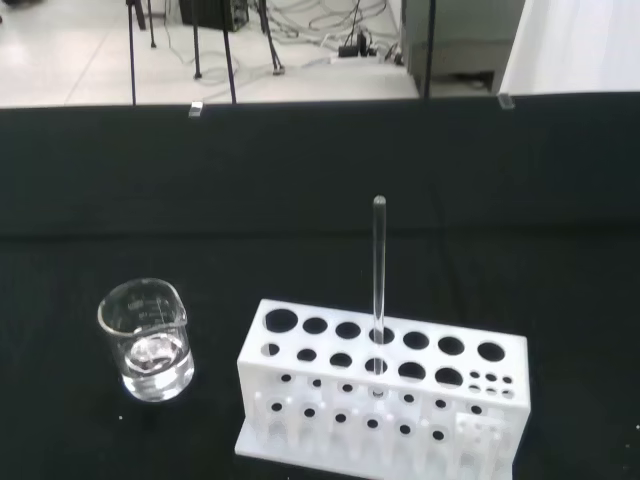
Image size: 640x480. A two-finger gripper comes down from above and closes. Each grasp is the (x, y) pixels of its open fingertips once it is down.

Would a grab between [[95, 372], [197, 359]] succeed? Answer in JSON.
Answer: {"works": false, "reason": "slips"}

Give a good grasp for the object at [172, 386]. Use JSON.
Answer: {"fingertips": [[92, 343], [193, 309]]}

